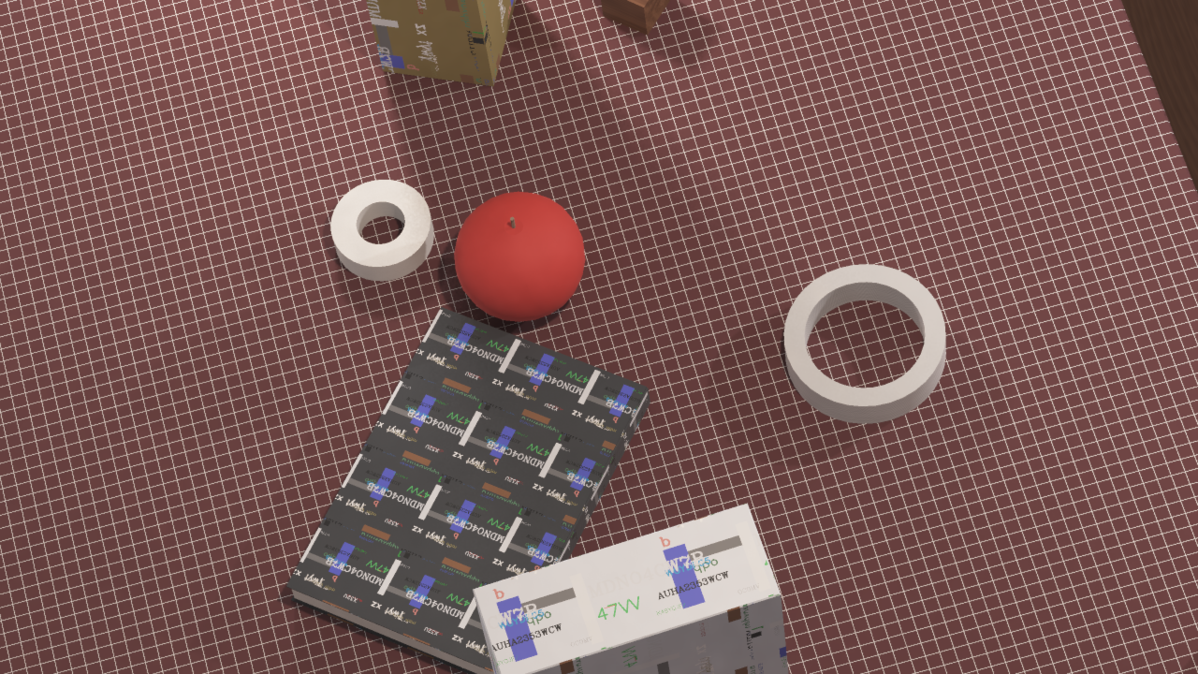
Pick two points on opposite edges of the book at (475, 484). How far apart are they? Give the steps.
Physical size: about 21.7 cm
Endpoints: (389, 640), (551, 349)
Size in the image = sqrt((551 - 389)^2 + (640 - 349)^2) = 333 px
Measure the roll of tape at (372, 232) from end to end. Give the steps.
Physical size: about 6.4 cm
Endpoints: (334, 242), (430, 218)
Size in the image = sqrt((430 - 334)^2 + (242 - 218)^2) = 99 px
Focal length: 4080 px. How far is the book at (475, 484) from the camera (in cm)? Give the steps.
Depth = focal length * physical size / size in the image = 4080 * 21.7 / 333 = 265.9 cm
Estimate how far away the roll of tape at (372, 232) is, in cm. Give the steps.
Depth = focal length * physical size / size in the image = 4080 * 6.4 / 99 = 263.8 cm
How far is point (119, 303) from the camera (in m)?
2.657
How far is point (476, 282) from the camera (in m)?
2.578
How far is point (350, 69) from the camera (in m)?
2.728
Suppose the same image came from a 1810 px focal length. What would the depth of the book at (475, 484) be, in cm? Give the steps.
Depth = focal length * physical size / size in the image = 1810 * 21.7 / 333 = 117.9 cm
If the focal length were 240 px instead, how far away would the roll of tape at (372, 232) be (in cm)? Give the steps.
Depth = focal length * physical size / size in the image = 240 * 6.4 / 99 = 15.5 cm
